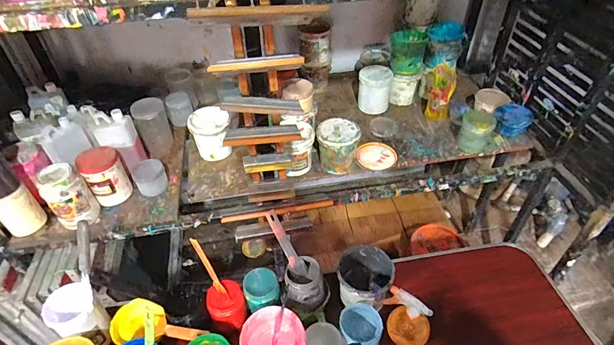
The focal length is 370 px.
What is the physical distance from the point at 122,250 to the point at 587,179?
1442 mm

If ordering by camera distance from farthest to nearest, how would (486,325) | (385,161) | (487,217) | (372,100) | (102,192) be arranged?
(487,217)
(372,100)
(385,161)
(102,192)
(486,325)

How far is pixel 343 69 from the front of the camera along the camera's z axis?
5.304 feet

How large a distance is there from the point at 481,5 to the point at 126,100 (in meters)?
1.444

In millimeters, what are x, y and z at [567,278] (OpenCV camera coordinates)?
(1091, 444, 1552)

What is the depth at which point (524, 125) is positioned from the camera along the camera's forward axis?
46.74 inches

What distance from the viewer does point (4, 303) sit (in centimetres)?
108.3

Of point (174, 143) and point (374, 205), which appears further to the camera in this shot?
point (374, 205)

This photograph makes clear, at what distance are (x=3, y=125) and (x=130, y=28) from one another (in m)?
0.534

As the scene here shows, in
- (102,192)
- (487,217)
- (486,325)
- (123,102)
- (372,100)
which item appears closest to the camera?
(486,325)

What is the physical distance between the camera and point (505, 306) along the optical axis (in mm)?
871

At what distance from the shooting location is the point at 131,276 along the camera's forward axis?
4.128 ft

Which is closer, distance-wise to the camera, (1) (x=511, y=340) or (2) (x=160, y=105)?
(1) (x=511, y=340)

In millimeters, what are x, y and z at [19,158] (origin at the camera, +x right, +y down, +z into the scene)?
(-754, -37, 973)

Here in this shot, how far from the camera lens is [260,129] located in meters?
0.781

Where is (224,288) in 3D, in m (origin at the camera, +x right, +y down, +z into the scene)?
(-0.188, 0.263, 0.839)

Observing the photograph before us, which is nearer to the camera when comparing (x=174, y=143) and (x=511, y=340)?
(x=511, y=340)

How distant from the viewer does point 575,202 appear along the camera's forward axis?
1.654 metres

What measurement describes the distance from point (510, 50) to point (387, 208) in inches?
34.82

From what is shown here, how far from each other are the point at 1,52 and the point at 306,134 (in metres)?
0.917

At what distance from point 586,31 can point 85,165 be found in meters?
1.409

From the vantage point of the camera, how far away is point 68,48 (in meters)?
1.343

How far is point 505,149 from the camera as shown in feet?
3.974
